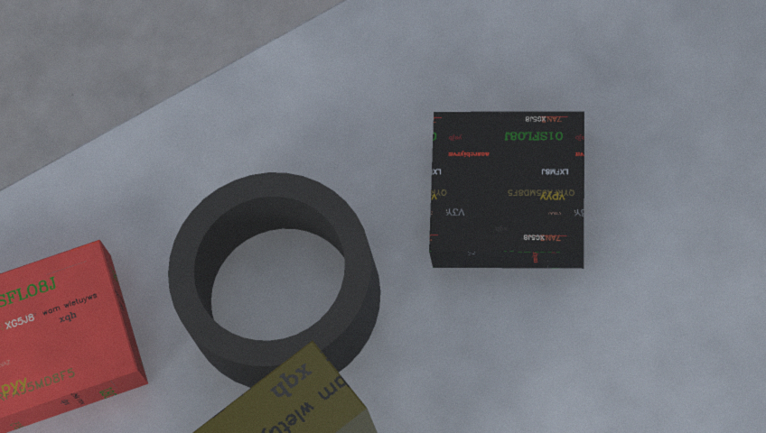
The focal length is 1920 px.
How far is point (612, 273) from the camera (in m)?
0.99
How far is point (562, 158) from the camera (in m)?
0.99
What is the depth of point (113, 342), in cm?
97.6
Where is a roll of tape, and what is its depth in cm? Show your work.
Position in the image: (247, 220)
Edges: (171, 295), (373, 260)
Size in pixels = sqrt((373 - 171)^2 + (295 - 260)^2) = 205 px
Physical size: about 10.2 cm
Depth = focal length * physical size / size in pixels = 1920 * 10.2 / 205 = 95.5 cm
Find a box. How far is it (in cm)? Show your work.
Position in the image: (508, 189)
Edges: (506, 112), (506, 267)
Size in pixels = 267 - 112 = 155 px
Physical size: about 8.1 cm
Depth = focal length * physical size / size in pixels = 1920 * 8.1 / 155 = 100.3 cm
